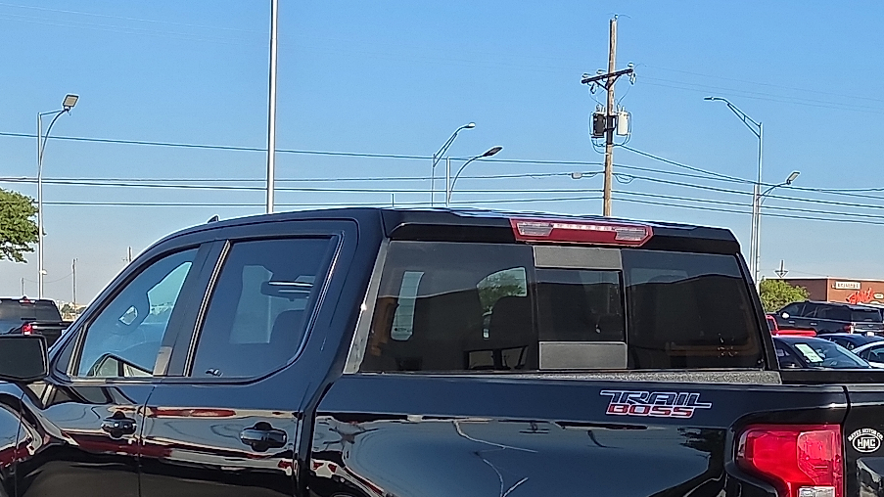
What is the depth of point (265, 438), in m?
4.99
